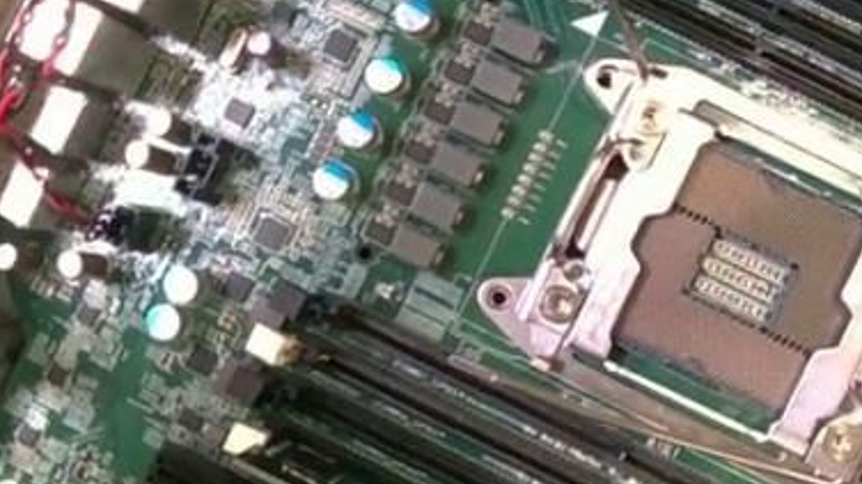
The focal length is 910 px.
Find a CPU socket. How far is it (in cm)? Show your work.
Pixel: (743, 276)
Endpoints: (659, 436), (818, 118)
Apparent span = sqrt((818 - 659)**2 + (436 - 118)**2) = 356 px
Actual span ~ 8.2 cm
Depth = focal length * actual span / apparent span = 910 * 8.2 / 356 = 21.0 cm
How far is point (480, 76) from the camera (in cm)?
20.3
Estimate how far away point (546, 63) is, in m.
0.209
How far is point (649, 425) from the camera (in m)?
0.206
